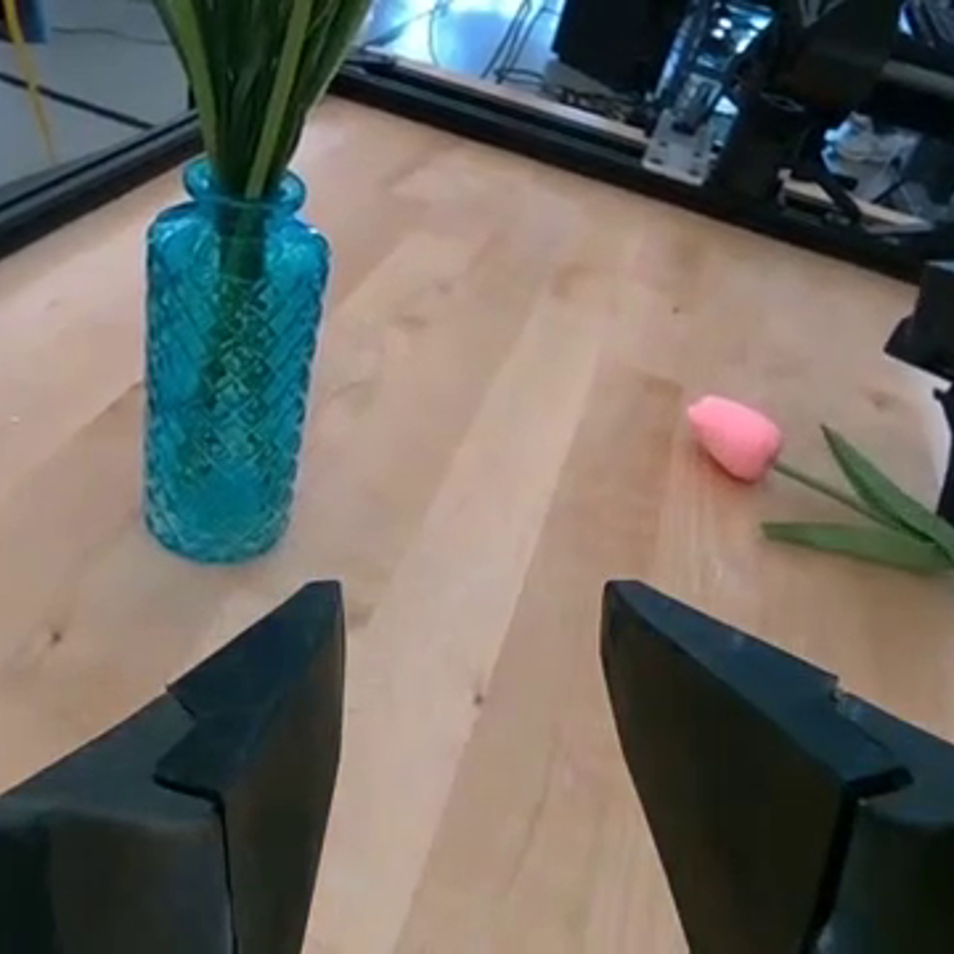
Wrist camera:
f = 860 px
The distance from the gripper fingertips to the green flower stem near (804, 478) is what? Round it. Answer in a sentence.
The green flower stem near (804, 478) is 38 centimetres away.
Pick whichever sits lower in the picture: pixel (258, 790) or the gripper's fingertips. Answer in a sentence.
Pixel (258, 790) is lower in the picture.
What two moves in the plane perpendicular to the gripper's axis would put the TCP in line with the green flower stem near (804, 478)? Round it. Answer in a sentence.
In the gripper's own frame, pointing the fingers straight at the green flower stem near (804, 478) calls for a shift of 19 centimetres right and 9 centimetres down.
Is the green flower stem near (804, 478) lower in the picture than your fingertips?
No.
